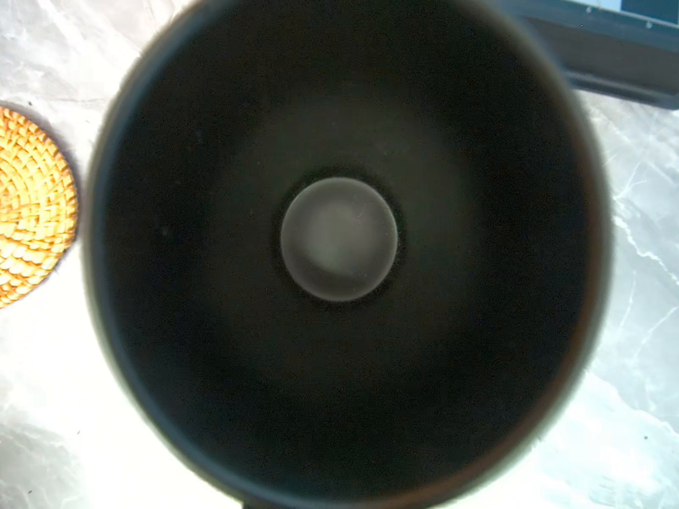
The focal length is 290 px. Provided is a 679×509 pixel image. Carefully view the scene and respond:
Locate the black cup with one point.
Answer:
(339, 238)

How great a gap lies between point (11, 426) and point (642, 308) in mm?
375

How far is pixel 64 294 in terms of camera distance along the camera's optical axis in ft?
0.500

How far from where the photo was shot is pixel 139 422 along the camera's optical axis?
0.506 ft

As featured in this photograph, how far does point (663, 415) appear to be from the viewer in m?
0.190

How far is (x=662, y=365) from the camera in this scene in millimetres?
192

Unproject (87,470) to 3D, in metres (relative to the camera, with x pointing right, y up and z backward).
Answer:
(-0.135, -0.108, -0.150)

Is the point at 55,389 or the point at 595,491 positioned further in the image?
the point at 595,491

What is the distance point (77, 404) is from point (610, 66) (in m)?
0.363

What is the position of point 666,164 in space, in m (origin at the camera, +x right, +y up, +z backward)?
(0.220, 0.057, -0.200)

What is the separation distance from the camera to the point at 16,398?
5.81 inches

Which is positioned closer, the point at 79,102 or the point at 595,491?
the point at 79,102

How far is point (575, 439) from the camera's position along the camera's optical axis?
0.599 feet

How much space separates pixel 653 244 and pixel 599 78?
10.8 centimetres

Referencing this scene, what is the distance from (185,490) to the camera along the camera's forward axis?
0.510 ft

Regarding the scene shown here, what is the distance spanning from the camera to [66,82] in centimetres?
15.7

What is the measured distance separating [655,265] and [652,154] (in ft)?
0.230

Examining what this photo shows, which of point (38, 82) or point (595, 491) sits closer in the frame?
point (38, 82)
